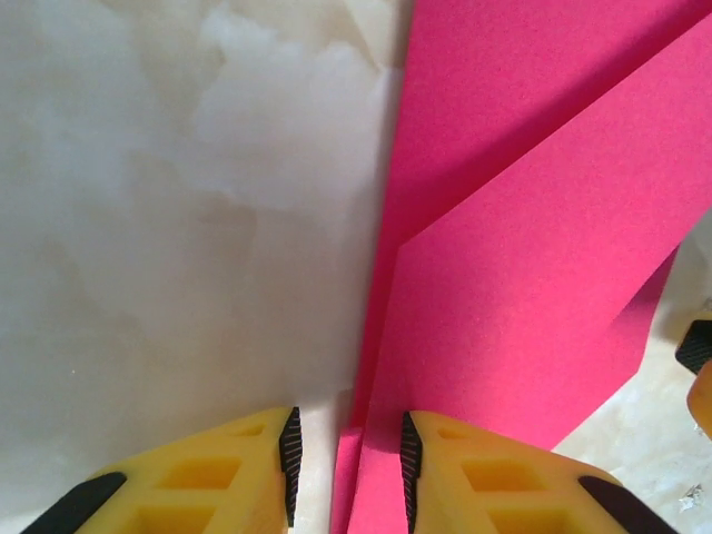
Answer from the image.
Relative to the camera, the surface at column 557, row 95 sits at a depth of 9.1 centimetres.
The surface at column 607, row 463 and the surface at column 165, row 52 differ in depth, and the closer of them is the surface at column 165, row 52.
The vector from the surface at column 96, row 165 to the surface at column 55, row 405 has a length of 4.5 centimetres.
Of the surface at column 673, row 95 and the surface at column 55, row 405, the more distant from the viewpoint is the surface at column 673, row 95.
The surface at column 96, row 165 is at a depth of 6.8 centimetres.
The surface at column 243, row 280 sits 8.3 centimetres from the camera.
